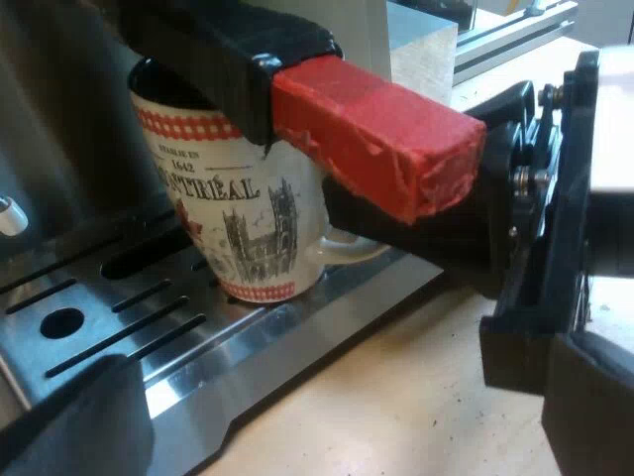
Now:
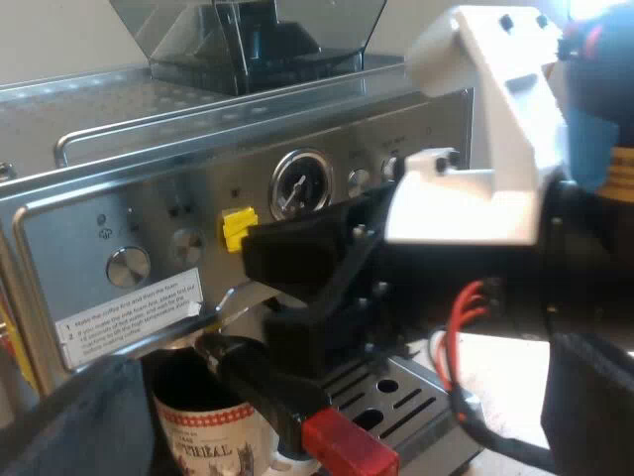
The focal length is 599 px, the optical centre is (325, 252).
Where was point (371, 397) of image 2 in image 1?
hidden
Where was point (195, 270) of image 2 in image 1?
out of view
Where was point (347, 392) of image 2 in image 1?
hidden
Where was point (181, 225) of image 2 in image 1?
out of view
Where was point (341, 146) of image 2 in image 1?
out of view
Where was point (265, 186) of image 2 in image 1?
out of view
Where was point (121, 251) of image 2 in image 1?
out of view
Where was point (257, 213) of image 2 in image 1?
out of view
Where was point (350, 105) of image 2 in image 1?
out of view
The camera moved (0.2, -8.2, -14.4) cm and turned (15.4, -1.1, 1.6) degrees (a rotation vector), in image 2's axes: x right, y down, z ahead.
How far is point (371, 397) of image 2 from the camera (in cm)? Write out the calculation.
Same point in image 1: hidden, so can't triangulate
Estimated depth ≈ 50.1 cm
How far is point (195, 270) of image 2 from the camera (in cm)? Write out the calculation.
Same point in image 1: out of view, so can't triangulate
Estimated depth ≈ 29.5 cm
